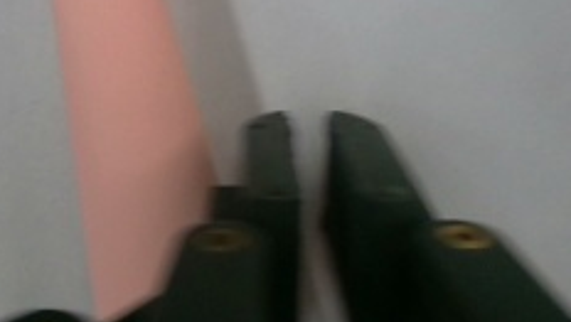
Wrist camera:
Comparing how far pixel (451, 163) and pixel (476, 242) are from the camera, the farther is pixel (451, 163).
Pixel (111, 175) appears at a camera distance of 4.0 in.
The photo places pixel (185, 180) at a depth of 3.9 in.
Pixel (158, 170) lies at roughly 3.9 in from the camera.
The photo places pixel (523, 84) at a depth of 4.8 in.
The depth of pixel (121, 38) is 4.4 in.
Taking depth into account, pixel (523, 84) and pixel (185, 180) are 3.1 in apart.
